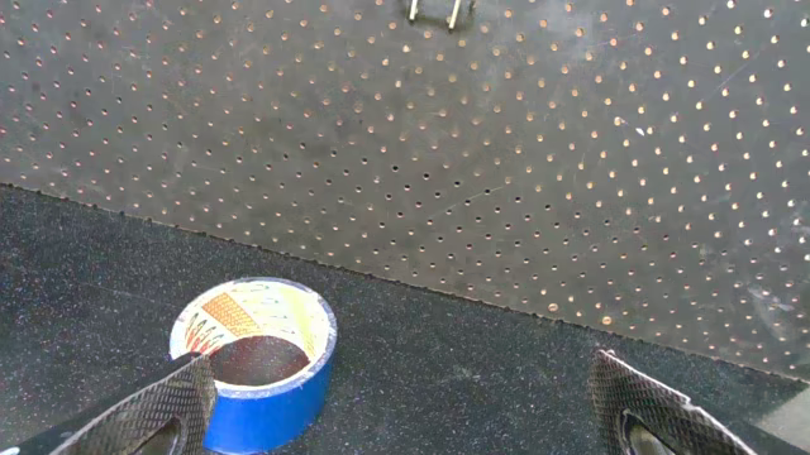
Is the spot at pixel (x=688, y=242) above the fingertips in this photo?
yes

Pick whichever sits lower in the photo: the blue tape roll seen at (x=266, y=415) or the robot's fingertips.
the blue tape roll seen at (x=266, y=415)

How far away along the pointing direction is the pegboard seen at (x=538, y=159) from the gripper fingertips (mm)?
243

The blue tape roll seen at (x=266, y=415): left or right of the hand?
left

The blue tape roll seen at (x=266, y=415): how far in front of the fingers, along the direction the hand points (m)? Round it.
0.06

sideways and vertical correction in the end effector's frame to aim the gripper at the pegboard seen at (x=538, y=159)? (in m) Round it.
right 0.10 and down 0.03

